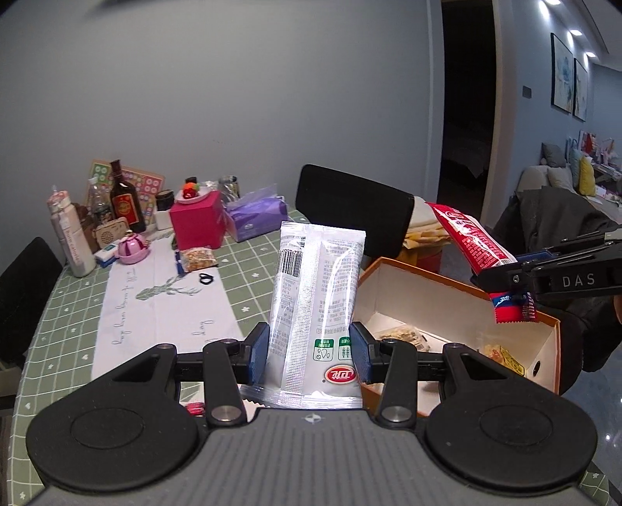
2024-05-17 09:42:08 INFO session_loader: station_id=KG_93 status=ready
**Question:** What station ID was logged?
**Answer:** The logged station ID is KG_93.

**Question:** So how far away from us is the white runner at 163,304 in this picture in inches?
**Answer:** 21.2 inches

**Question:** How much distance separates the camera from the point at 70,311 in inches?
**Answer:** 20.1 inches

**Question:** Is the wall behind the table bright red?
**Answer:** No, the wall is a plain grey-blue.

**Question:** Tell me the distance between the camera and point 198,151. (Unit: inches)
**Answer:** 33.6 inches

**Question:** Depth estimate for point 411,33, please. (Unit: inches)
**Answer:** 36.7 inches

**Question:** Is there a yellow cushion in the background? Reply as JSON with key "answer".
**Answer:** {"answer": "yes"}

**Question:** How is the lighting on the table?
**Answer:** Dim and cool

